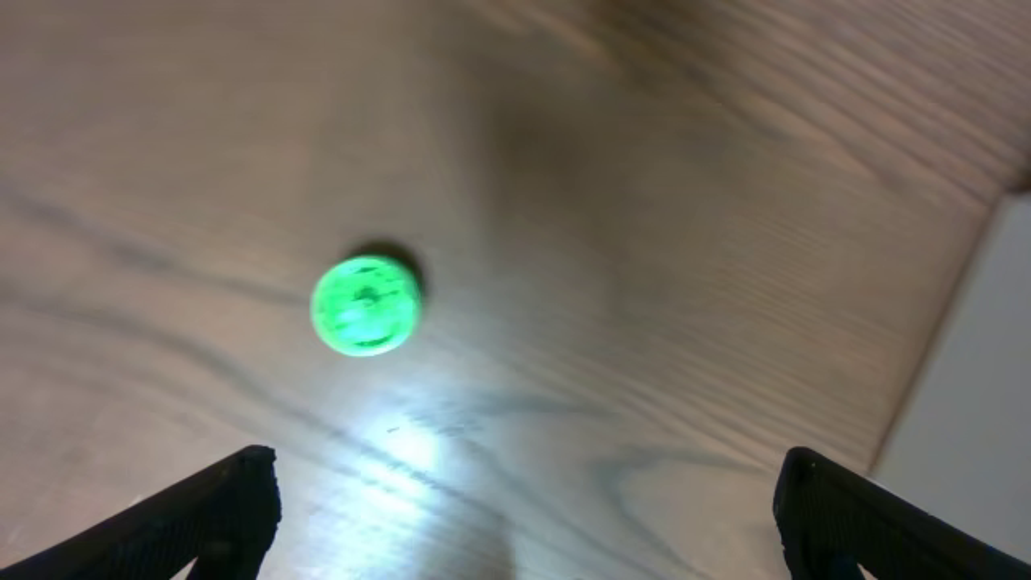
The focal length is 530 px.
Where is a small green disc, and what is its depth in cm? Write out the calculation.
Position in the image: (366, 303)
Opposite edges: (311, 305), (419, 305)
Apparent span = 419 − 311 = 108 px
Real span ≈ 5.5 cm
Depth = focal length × real span / apparent span = 530 × 5.5 / 108 = 27.0 cm
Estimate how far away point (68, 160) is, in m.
0.28
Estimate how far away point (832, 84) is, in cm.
29.9
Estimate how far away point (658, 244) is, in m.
0.30
